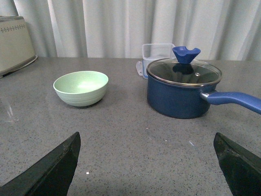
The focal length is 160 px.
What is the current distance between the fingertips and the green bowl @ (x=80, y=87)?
Around 40.1 cm to the green bowl @ (x=80, y=87).

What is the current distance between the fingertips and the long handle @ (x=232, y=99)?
Around 23.8 cm to the long handle @ (x=232, y=99).

